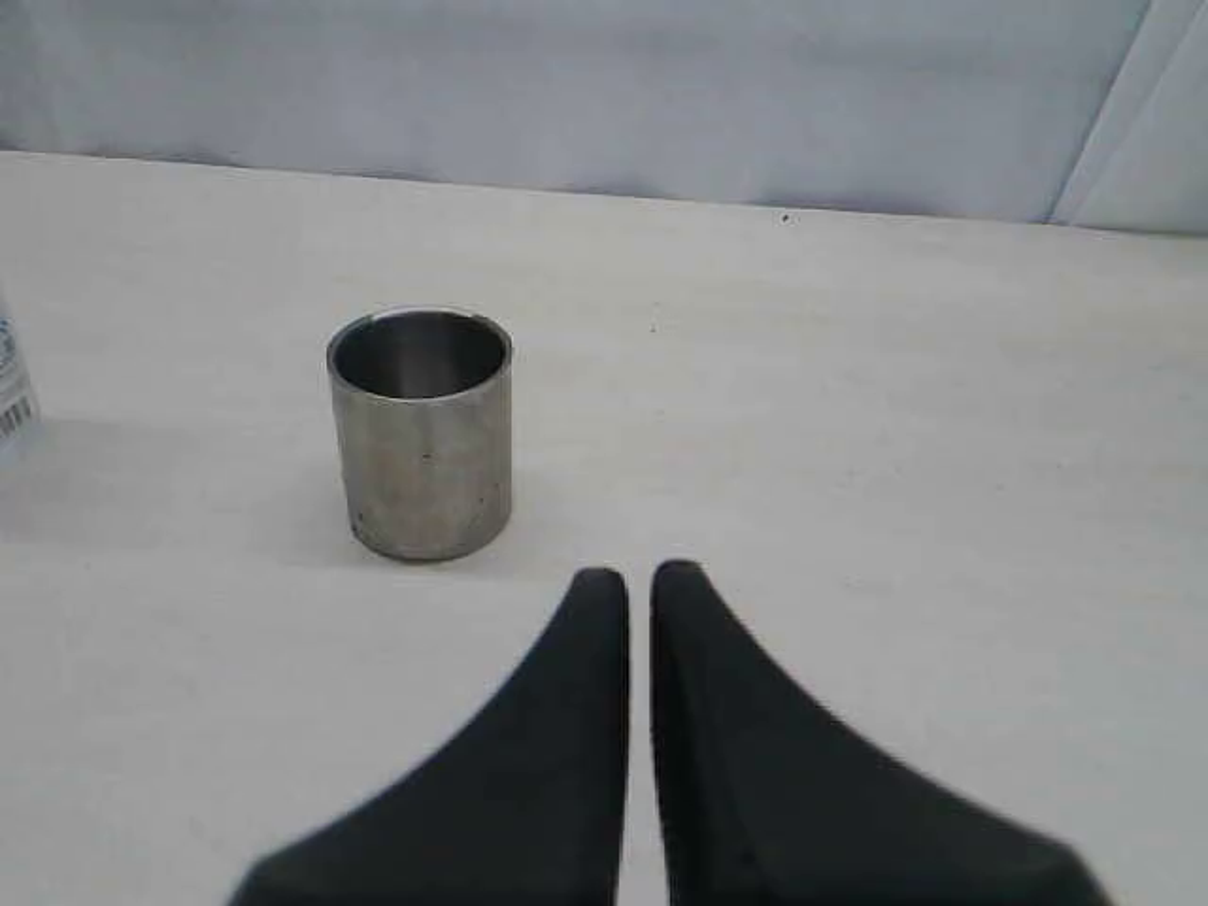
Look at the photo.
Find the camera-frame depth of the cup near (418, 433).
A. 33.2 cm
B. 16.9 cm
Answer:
A.
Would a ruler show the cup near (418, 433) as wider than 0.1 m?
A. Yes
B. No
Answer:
B.
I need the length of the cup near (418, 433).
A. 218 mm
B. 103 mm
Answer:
B.
